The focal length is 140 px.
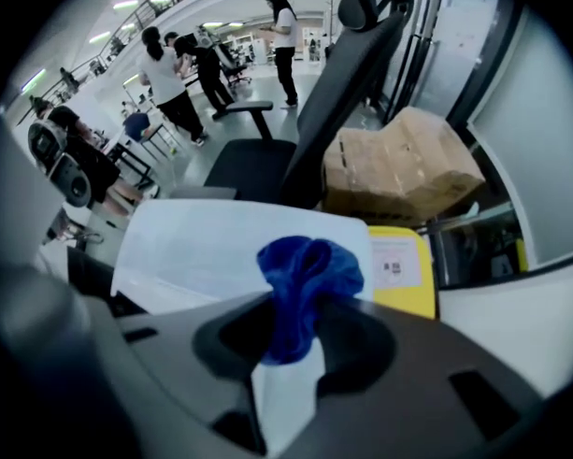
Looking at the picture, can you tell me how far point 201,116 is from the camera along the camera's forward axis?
2.023 meters

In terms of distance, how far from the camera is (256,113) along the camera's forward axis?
1.925 feet

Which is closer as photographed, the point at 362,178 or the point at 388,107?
the point at 362,178

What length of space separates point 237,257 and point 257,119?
745 millimetres

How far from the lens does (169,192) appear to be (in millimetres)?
1367

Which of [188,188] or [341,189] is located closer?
[188,188]

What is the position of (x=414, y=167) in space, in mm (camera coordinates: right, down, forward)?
(551, -263, 438)

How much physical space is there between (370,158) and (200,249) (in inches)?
30.89

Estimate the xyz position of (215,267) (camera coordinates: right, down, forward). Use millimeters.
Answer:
(-117, 63, 216)

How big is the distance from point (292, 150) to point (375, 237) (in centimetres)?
58.3

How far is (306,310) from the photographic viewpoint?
0.099 meters

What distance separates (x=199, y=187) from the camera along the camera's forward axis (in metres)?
0.384

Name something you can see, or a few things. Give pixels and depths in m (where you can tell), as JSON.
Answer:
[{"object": "cardboard box", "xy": [403, 165], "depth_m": 0.498}, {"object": "black office chair", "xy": [303, 128]}, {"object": "blue cloth", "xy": [305, 264]}]

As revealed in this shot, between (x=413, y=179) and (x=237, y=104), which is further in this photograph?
(x=237, y=104)

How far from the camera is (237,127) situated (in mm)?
1670

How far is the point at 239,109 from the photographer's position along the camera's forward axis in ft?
1.845

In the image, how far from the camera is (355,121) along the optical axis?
138.9cm

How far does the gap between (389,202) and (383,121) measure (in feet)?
5.357
